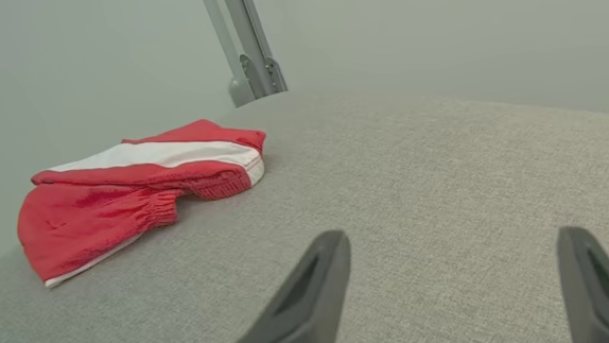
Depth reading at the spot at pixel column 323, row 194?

424 mm.

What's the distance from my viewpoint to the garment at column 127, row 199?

Maybe 472 mm.

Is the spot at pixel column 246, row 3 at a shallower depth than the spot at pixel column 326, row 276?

No

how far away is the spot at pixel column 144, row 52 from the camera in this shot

About 1004 mm from the camera.

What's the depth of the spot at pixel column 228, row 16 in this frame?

The camera is 1118 mm from the spot at pixel column 228, row 16.

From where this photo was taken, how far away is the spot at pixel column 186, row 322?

Estimated at 355 mm.

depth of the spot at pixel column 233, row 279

About 373 mm from the camera.

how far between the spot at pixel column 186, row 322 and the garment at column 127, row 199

They're about 153 mm apart.

